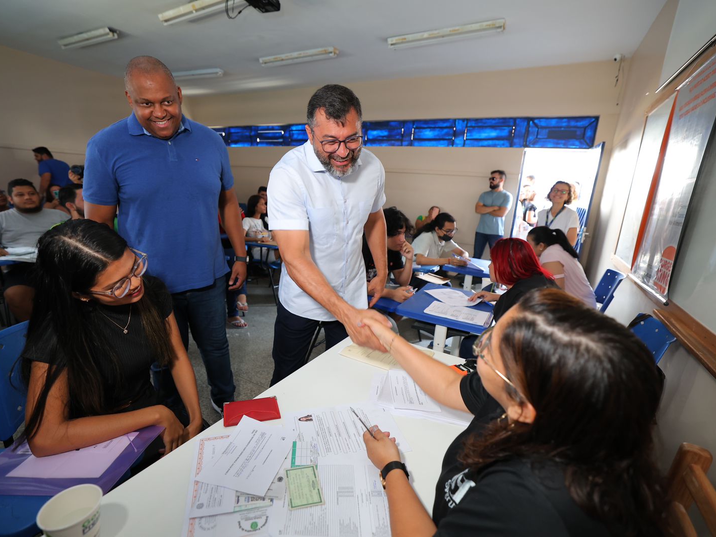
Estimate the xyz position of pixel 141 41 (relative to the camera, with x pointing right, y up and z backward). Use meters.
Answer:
(-3.19, 3.35, -5.09)

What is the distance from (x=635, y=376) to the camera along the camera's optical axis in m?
0.51

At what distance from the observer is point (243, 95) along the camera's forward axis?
326 inches

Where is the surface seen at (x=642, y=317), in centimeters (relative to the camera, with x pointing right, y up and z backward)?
(151, -26, -190)

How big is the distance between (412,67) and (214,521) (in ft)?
21.1

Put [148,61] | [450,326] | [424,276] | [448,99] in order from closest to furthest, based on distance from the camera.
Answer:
[148,61]
[450,326]
[424,276]
[448,99]

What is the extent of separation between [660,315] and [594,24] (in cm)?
374

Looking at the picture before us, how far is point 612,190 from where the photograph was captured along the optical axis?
4353mm

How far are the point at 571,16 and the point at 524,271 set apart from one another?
348 centimetres

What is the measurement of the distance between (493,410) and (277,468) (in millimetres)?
542

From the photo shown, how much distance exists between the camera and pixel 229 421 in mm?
1008

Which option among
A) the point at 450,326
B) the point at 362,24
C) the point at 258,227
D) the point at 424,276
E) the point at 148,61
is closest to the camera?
the point at 148,61

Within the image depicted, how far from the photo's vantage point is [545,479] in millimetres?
542

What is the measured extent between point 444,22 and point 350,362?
4288 millimetres

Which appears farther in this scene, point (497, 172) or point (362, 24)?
point (497, 172)

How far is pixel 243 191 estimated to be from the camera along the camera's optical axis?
29.1ft

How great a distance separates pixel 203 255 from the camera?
1.75 m

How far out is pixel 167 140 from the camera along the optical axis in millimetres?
1602

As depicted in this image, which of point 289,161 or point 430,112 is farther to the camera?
point 430,112

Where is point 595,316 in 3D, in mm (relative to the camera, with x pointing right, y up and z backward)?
(382, -77, -576)

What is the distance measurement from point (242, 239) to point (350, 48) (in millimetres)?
4229

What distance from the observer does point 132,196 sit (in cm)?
155

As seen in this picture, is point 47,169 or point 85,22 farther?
point 47,169
